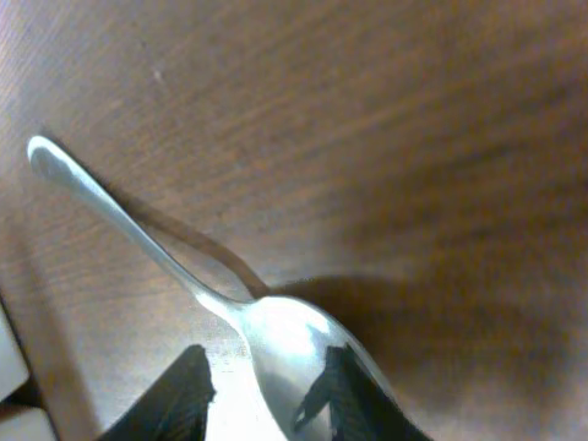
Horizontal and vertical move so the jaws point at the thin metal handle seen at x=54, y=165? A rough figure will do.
Roughly 9 cm left and 2 cm up.
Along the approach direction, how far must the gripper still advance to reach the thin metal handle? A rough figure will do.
The thin metal handle is 9 cm ahead.
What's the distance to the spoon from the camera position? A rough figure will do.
It's about 11 cm away.
